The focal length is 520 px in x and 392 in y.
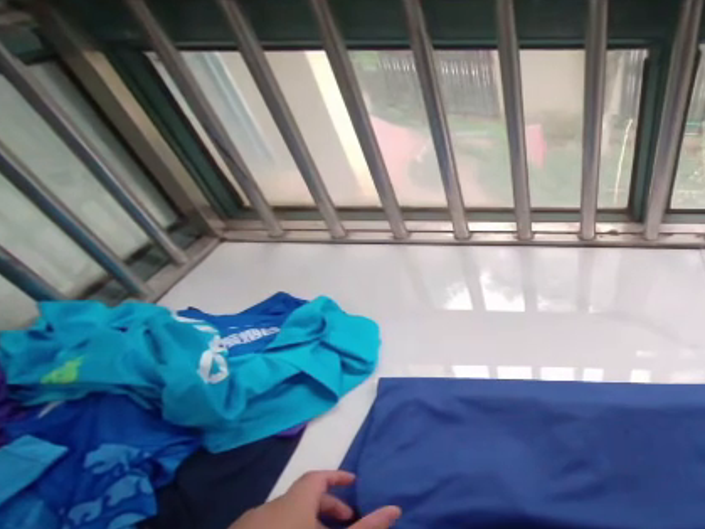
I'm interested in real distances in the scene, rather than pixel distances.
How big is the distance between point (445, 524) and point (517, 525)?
0.206 ft

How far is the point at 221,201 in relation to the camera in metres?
1.03

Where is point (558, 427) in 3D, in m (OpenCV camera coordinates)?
(0.190, 0.210, 0.463)

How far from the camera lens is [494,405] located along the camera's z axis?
0.52 meters

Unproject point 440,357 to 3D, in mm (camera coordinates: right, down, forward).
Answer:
(182, 267, 1156)

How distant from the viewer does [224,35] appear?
0.76 metres

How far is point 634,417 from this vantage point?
1.458ft

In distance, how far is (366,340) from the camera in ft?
2.20

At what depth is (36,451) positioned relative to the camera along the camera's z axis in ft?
1.89

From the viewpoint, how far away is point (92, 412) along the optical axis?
1.950 ft

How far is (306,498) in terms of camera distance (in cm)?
42.0

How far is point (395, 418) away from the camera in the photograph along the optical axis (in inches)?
21.99

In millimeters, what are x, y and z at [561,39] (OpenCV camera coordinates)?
(251, -365, 651)
